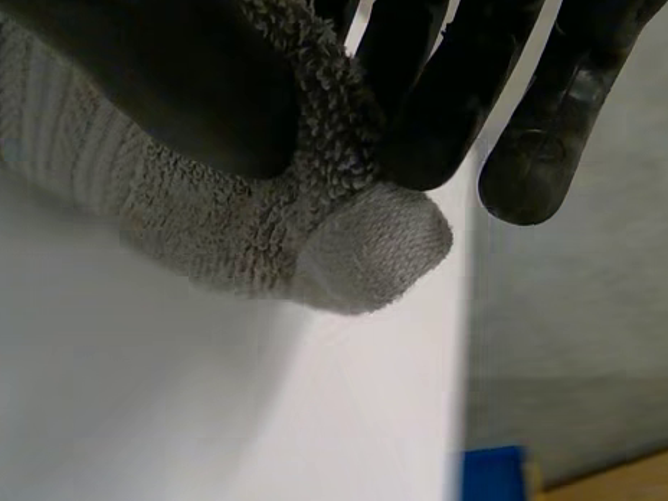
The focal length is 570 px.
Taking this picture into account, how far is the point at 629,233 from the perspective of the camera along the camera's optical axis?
0.664 metres

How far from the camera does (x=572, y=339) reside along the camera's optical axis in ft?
2.513

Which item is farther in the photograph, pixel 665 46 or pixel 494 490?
pixel 494 490

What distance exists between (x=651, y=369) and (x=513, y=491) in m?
0.275

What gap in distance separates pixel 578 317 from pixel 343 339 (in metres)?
0.574

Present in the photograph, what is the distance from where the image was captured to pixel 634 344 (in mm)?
748

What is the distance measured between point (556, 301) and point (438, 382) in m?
0.476

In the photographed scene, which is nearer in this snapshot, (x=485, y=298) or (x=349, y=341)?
(x=349, y=341)

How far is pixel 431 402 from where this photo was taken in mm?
311

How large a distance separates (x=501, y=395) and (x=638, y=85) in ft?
1.606

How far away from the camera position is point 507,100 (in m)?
0.611

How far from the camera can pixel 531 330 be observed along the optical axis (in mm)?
775

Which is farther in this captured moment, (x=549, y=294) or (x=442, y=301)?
(x=549, y=294)

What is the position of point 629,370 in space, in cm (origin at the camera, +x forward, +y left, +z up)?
(77.4, -40.6, -16.5)

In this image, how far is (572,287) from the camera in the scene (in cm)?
72.1

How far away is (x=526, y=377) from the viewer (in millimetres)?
828

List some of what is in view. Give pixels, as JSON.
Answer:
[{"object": "towel", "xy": [251, 209]}]

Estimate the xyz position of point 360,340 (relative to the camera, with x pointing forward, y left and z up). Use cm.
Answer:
(27.9, -1.3, -4.4)
